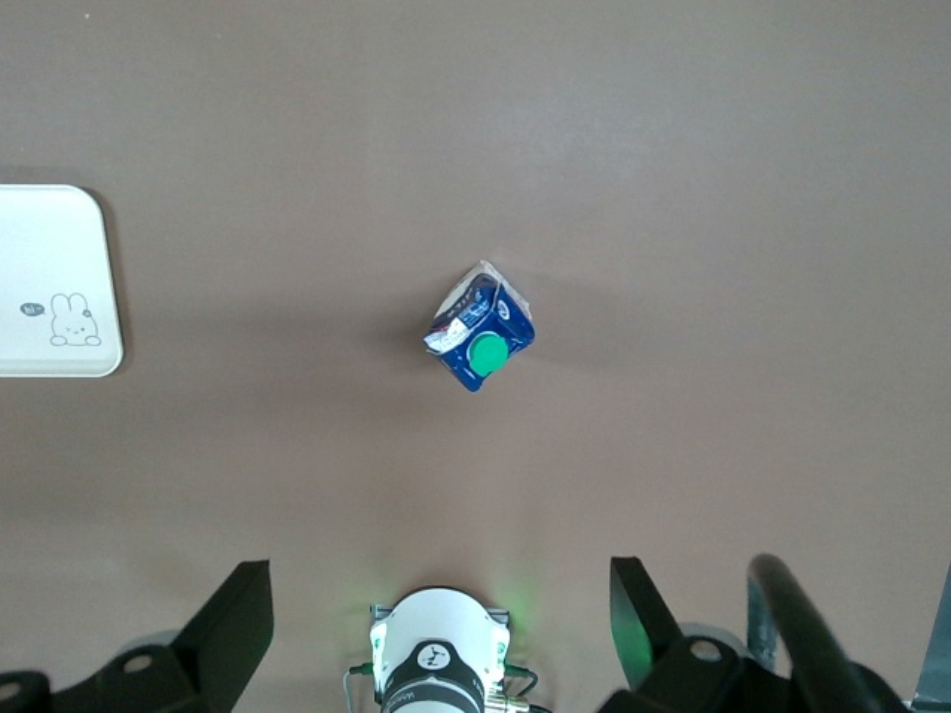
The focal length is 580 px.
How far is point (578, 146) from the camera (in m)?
0.63
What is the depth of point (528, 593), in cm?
78.2
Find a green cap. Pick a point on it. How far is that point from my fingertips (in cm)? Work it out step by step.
Where the fingertips would meet: at (441, 568), depth ≈ 16.4 cm
Green cap: at (486, 349), depth ≈ 48.4 cm
Forward = object depth − fingertip depth = 48.4 − 16.4 = 32.0 cm
Right of the fingertips ≈ 1.7 cm
Down from the fingertips ≈ -6.7 cm
Total distance = √(forward² + right² + down²) = √(32.0² + 1.7² + (-6.7)²) = 32.7 cm
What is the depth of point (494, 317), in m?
0.48
